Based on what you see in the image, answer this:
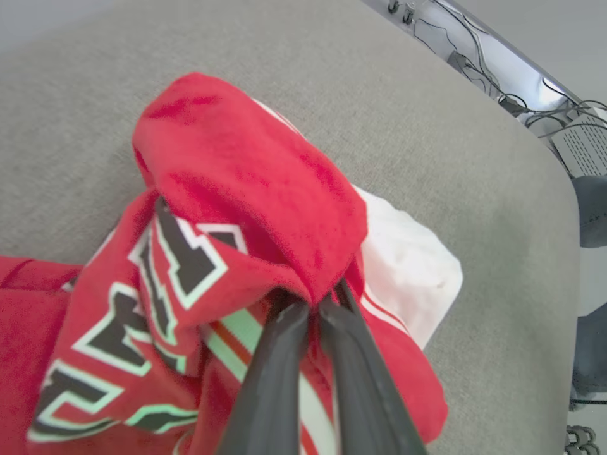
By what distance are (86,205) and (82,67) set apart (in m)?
0.121

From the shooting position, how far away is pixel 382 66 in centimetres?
33.0

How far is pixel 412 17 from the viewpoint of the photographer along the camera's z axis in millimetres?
1274

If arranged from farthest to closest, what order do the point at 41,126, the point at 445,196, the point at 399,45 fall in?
1. the point at 399,45
2. the point at 445,196
3. the point at 41,126

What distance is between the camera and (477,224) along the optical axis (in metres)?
0.269

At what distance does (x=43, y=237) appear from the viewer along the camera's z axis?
162 mm

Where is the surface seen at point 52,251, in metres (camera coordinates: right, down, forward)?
(-0.128, 0.012, 0.160)

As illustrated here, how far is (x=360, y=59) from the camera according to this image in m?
0.324

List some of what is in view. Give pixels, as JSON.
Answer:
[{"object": "metal rail", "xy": [498, 59]}]

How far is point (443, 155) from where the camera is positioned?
0.949 ft

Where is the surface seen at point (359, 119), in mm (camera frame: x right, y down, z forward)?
(49, -96, 272)

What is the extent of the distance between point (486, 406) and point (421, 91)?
29.5 centimetres

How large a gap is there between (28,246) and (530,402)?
0.335 m

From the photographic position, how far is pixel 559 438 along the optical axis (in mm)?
223

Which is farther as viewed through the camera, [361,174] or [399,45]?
[399,45]

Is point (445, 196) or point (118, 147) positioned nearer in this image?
point (118, 147)

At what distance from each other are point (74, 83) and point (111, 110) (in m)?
0.036

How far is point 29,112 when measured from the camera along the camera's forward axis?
197 mm
